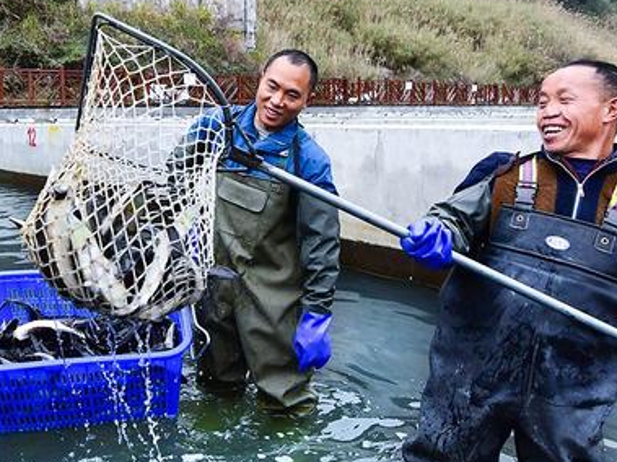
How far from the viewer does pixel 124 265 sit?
7.81 feet

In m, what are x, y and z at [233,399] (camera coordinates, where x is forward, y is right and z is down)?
(3.46, -0.38, 0.85)

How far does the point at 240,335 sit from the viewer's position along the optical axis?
128 inches

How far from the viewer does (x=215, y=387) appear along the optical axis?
3.48m

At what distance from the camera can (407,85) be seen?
18.3m

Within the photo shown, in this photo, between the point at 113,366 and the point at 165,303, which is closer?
the point at 165,303

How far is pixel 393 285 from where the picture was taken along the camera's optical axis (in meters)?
5.49

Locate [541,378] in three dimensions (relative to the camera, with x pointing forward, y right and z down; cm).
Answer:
(220, 73, 47)

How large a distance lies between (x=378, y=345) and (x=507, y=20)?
998 inches

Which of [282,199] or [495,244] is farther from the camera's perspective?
[282,199]

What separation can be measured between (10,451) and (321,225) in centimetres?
166

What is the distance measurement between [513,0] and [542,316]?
2940cm

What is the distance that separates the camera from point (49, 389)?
2792 millimetres

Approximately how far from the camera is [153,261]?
2382mm

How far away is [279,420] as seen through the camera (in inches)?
129

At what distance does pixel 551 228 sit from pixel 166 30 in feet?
58.7

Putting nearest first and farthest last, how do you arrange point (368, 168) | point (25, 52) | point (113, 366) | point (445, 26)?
point (113, 366) < point (368, 168) < point (25, 52) < point (445, 26)

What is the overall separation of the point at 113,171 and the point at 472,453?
1.58m

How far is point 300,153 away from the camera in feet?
9.93

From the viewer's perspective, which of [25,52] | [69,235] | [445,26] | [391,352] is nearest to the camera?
[69,235]

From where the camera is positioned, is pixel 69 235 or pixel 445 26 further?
pixel 445 26

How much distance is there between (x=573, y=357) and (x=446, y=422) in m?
0.47

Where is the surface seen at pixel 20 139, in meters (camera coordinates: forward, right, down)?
(8.85, -3.64, -1.15)
